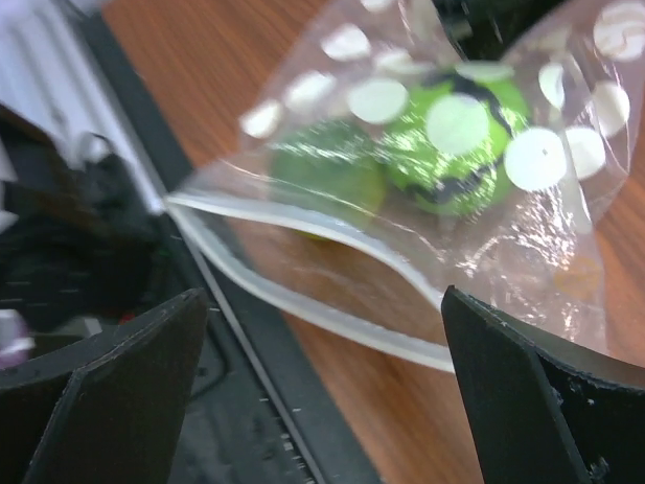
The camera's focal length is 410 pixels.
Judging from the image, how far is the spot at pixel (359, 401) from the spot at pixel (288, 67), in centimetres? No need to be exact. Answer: About 25 centimetres, straight-line.
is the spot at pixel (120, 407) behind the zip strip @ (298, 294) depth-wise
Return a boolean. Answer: false
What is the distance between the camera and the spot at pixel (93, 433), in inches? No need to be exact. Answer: 3 inches or so.
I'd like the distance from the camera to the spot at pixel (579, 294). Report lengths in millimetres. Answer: 235 millimetres.
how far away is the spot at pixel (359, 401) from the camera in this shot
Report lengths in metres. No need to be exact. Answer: The spot at pixel (359, 401) sits about 0.25 metres away.
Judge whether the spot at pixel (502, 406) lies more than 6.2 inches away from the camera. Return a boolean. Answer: false
